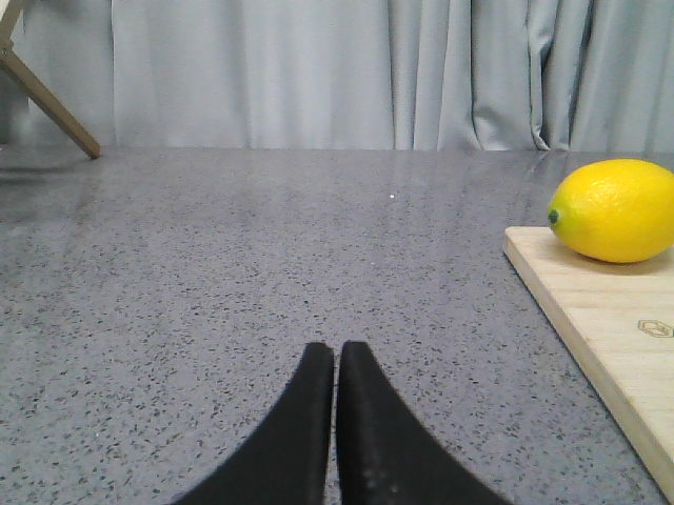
Question: In the actual world, pixel x=324, y=433 is how far from pixel x=44, y=257? In centimetres, please. Roughly is fine.
Answer: 36 cm.

Question: From the camera, how far is pixel x=74, y=425? In centimetres, please. Roughly is fine.
Answer: 22 cm.

Question: Pixel x=373, y=116 is how far from the camera? In centimetres, please. Roughly is fine.
Answer: 69 cm.

Question: Camera-to-pixel x=112, y=451 range? In centimetres, please. Roughly is fine.
Answer: 21 cm.

Question: Please give distance of pixel x=373, y=116 from pixel x=217, y=409. In centimetres, please. Roughly is fine.
Answer: 53 cm.

Question: Which of pixel x=324, y=433 and pixel x=217, y=409 is at the greater distance from the camera?
Answer: Pixel x=217, y=409.

Question: What distance separates pixel x=22, y=385 from the camera? In centimetres, please. Roughly is fine.
Answer: 25 cm.

